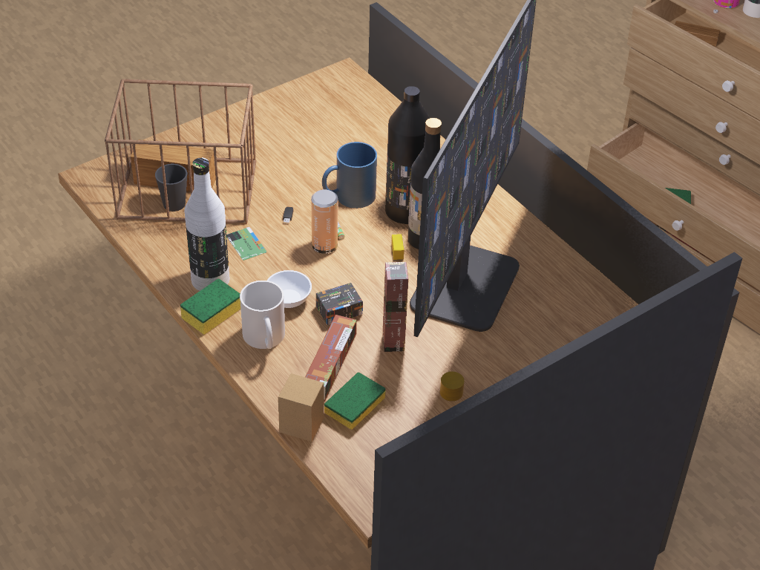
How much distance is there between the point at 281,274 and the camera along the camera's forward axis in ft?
9.05

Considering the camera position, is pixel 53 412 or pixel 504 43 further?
pixel 53 412

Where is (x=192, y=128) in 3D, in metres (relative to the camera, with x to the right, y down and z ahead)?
(-0.419, -0.351, 3.127)

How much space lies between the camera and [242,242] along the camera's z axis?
9.396 ft

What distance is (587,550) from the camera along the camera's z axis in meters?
2.85

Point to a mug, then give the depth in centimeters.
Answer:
[263,314], 259.0 centimeters

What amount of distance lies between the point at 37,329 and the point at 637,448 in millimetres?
1715

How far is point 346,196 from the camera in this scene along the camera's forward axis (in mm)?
2932

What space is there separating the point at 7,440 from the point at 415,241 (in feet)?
3.99

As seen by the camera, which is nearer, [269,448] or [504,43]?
[504,43]

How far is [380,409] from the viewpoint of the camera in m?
2.56

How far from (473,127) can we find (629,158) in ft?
5.42

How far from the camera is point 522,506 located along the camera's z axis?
2.54 metres

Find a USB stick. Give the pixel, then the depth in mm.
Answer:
[288, 214], 2914 mm

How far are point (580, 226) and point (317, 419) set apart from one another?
0.78 m

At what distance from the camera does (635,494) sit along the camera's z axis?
2.83 metres

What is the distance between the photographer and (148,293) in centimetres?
377.2

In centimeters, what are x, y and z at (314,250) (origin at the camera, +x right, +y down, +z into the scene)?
(-13.4, -7.0, 285.3)

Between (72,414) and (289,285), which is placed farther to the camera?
(72,414)
